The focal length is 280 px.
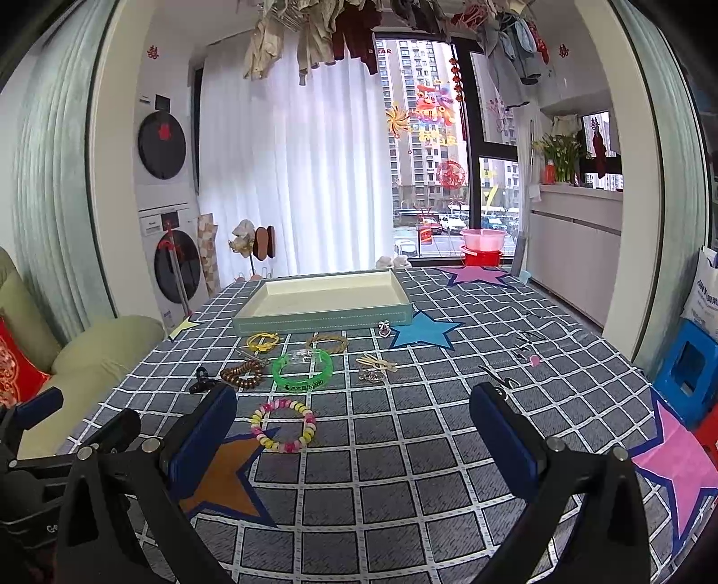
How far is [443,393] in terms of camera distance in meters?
0.273

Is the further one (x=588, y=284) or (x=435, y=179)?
(x=435, y=179)

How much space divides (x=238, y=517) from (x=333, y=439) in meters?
0.112

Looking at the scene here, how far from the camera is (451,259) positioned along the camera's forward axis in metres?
2.231

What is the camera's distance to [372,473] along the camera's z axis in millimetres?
192

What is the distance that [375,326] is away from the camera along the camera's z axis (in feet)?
1.405

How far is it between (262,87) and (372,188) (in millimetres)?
1273

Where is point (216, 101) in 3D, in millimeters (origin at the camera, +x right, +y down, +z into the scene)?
(-1145, -1728, 1639)

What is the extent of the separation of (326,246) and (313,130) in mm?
934

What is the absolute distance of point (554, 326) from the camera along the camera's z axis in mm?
358

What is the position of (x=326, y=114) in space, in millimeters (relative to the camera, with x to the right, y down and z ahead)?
(-190, -1445, 1713)

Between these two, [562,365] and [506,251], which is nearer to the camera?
[562,365]

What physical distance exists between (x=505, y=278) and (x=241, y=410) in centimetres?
63.7

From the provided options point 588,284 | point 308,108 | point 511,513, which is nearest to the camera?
point 511,513

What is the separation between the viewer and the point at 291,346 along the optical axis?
392 mm

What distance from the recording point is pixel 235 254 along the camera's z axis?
2.152m

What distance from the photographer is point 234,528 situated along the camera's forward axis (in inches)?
5.52

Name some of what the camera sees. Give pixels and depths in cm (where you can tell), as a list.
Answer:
- brown bead bracelet (242,375)
- yellow cord bracelet (263,340)
- pastel bead bracelet (284,425)
- woven gold bracelet (328,344)
- blue stool (689,373)
- black hair clip (202,381): 29.7 cm
